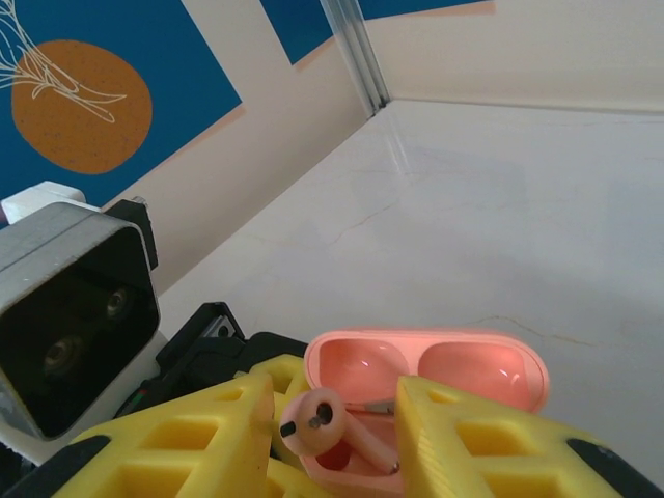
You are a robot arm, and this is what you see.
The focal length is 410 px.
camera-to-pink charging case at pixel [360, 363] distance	0.111 meters.
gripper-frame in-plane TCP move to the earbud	0.004 meters left and 0.004 meters down.
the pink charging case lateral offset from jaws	0.007 meters right.
